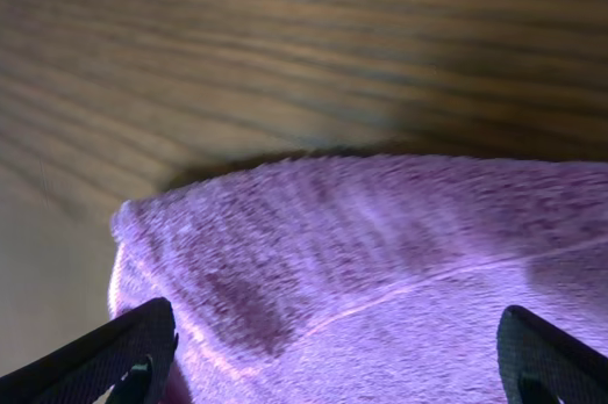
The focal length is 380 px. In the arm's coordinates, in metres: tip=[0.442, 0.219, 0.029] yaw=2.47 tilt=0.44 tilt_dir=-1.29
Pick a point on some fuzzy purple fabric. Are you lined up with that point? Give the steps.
Fuzzy purple fabric: pixel (341, 266)
Going straight down, the gripper lands at: (365, 287)
Offset right in the image ≈ -0.009 m
Offset up in the image ≈ 0.006 m
Image right, in the arm's axes = (cos(yaw), sin(yaw)) = (cos(2.47), sin(2.47)) = (-0.783, 0.622)
Image up, in the arm's axes = (-sin(yaw), cos(yaw)) = (-0.622, -0.783)
Move = offset right × image right + offset up × image up = -0.009 × (-0.783, 0.622) + 0.006 × (-0.622, -0.783) = (0.003, -0.010) m
New position = tip + move = (0.442, 0.219) + (0.003, -0.010) = (0.445, 0.209) m
Length of the move = √(0.003² + (-0.010)²) = 0.010 m
Lined up (within 0.02 m)? 0.010 < 0.02, so yes
